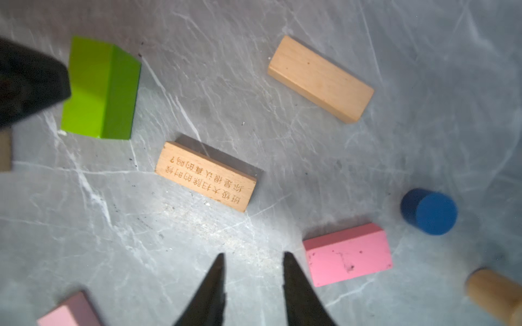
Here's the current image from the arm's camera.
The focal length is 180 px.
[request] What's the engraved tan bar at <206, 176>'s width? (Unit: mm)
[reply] 26
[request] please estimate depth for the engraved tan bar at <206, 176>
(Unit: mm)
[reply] 140
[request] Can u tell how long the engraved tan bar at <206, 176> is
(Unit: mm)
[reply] 75
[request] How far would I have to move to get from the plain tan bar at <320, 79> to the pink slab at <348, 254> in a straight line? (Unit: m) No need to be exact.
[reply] 0.12
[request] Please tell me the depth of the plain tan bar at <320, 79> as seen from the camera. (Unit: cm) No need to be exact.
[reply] 13
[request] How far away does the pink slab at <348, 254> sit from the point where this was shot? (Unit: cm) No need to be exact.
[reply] 14
